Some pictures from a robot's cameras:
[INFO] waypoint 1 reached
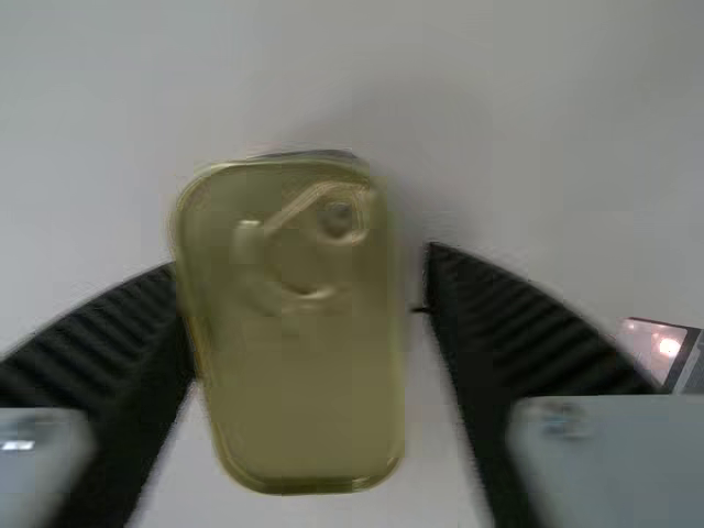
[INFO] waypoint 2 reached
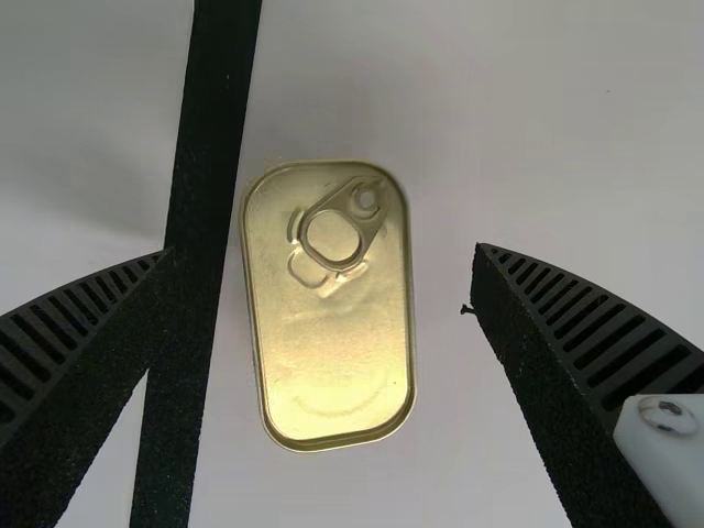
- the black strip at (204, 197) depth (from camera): 16.8 cm.
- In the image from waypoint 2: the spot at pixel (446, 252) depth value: 19.7 cm.
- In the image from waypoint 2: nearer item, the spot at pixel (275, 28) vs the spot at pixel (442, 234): The spot at pixel (275, 28).
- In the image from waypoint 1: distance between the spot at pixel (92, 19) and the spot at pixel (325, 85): 7.8 cm.
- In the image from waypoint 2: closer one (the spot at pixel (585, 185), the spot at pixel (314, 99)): The spot at pixel (314, 99).
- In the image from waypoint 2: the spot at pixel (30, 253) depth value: 15.8 cm.
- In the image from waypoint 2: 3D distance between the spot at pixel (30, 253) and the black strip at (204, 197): 6.6 cm.
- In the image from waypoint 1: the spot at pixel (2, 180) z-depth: 15.6 cm.
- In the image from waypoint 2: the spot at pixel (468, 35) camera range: 18.3 cm.
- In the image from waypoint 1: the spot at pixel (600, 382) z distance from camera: 7.3 cm.
